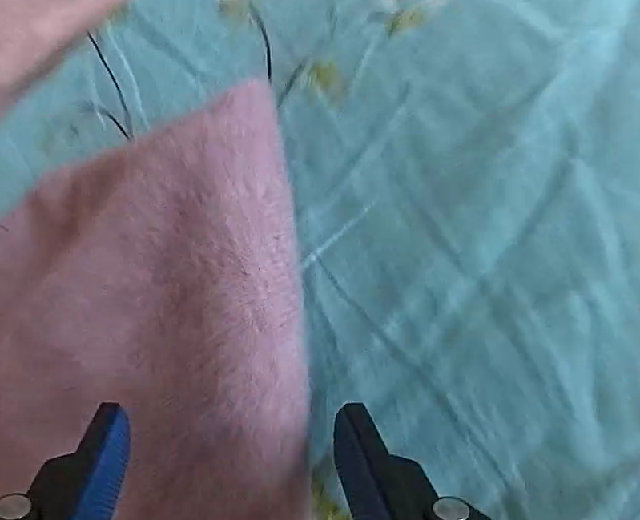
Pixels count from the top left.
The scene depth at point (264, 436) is 5in.
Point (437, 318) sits 5in from the camera.
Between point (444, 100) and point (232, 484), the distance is 5in.
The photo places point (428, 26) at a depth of 5in.
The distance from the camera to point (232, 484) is 5in.
